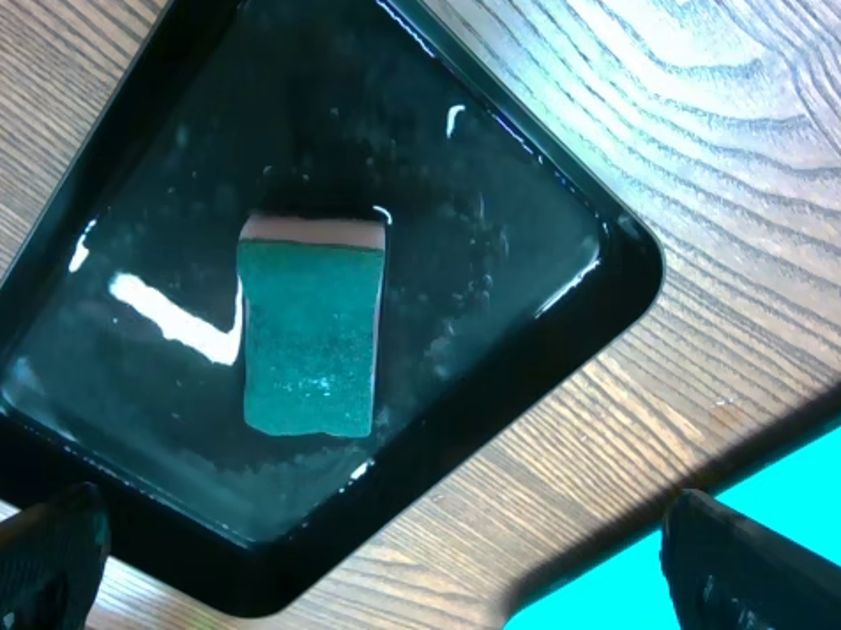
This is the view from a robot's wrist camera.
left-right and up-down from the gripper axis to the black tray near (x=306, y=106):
left 2.9 centimeters, then up 4.7 centimeters
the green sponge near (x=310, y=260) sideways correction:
left 2.7 centimeters
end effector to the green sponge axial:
12.8 centimeters
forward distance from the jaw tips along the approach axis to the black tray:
15.5 centimeters
